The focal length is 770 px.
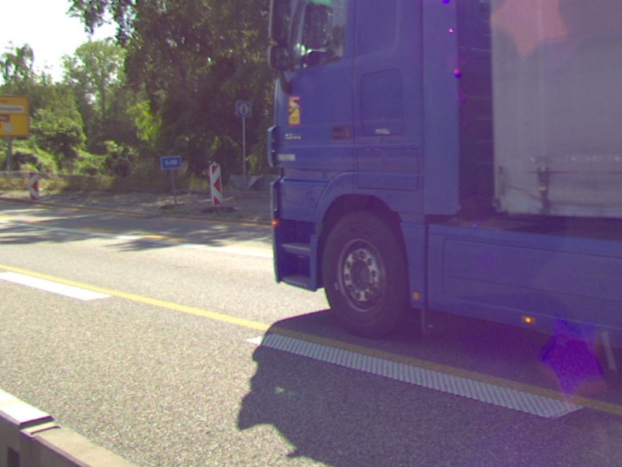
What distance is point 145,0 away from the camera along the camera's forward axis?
33920 millimetres

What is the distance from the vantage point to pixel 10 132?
130ft

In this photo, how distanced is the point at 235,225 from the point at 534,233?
14.0m

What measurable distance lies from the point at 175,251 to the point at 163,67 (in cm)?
2557

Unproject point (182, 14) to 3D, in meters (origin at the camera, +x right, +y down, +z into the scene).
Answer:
(-5.50, -9.38, 34.83)

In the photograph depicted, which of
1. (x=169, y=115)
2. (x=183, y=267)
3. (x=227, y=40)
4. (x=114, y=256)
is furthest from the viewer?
(x=169, y=115)

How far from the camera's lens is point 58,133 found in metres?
56.4

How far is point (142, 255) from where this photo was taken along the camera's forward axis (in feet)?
43.4

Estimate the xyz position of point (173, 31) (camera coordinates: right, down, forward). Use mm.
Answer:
(-6108, -8980, 36227)

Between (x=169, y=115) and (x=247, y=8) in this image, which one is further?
(x=169, y=115)

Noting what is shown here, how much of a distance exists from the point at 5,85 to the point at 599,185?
59.7 metres

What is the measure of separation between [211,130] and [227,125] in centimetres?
114

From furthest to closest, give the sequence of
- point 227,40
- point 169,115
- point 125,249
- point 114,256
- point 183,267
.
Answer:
point 169,115
point 227,40
point 125,249
point 114,256
point 183,267

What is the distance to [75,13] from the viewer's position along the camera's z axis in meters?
41.5

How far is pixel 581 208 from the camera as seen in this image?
4631mm

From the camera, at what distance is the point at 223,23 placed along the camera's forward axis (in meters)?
30.5

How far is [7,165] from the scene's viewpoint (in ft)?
143

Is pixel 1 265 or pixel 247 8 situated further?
pixel 247 8

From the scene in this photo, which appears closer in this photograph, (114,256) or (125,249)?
(114,256)

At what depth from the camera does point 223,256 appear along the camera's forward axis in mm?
12800

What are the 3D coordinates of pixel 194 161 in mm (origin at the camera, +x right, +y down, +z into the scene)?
(-5239, -3337, 37690)

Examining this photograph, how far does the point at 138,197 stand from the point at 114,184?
2.24m

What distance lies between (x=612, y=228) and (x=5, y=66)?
59.5m
